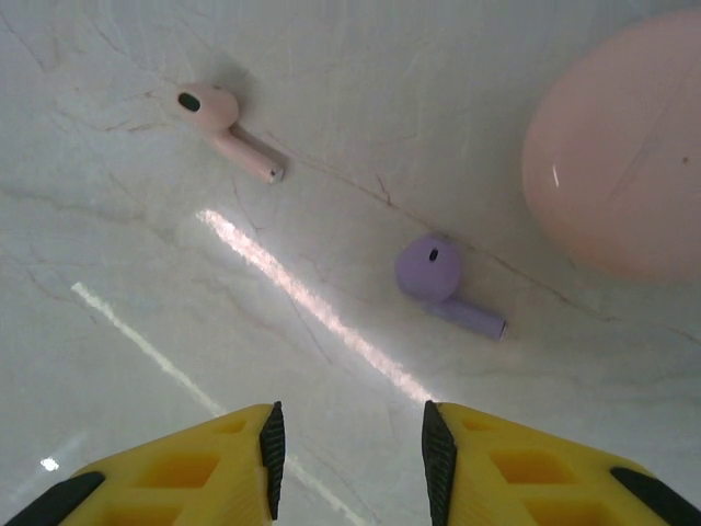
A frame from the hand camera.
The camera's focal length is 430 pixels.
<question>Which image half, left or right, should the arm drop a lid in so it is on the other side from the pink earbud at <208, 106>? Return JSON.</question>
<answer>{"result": "right"}</answer>
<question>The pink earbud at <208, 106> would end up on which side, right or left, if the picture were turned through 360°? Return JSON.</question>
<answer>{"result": "left"}</answer>
